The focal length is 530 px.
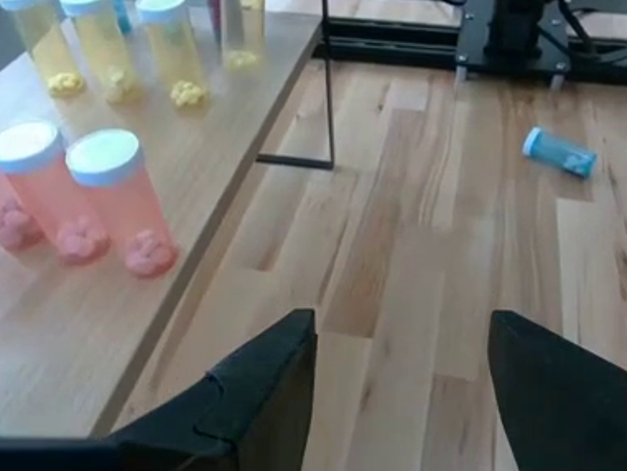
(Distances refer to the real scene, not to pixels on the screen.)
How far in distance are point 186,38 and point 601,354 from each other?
0.333m

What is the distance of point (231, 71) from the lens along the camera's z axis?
35.6 centimetres

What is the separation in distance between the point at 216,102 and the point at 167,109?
2.9 centimetres

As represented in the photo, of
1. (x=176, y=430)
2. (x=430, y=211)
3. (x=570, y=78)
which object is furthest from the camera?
(x=570, y=78)

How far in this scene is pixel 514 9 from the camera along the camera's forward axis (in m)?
0.553

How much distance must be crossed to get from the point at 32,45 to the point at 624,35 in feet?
2.067

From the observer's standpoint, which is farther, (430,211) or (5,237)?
(430,211)

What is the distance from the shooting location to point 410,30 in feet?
2.110

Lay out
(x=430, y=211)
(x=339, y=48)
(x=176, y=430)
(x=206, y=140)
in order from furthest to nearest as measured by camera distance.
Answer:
(x=339, y=48)
(x=430, y=211)
(x=206, y=140)
(x=176, y=430)

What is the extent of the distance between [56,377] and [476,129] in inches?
17.58

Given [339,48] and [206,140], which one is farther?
[339,48]

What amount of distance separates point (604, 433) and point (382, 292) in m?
0.340

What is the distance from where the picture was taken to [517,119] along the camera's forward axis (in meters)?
0.538

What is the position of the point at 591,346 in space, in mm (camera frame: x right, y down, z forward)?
(194, 77, 352)

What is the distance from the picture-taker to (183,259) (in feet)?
0.808

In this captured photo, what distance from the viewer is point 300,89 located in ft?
2.005

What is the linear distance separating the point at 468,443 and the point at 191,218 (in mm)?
212

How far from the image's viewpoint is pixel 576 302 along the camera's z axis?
0.379 metres

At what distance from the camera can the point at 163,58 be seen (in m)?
0.317

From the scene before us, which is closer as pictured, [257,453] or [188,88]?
[257,453]

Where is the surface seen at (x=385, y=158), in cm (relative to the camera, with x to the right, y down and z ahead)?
(7.0, -7.4, 51.0)

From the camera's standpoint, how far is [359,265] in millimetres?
423

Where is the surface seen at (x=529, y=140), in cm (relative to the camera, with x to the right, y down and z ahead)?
(20.2, -8.9, 48.3)
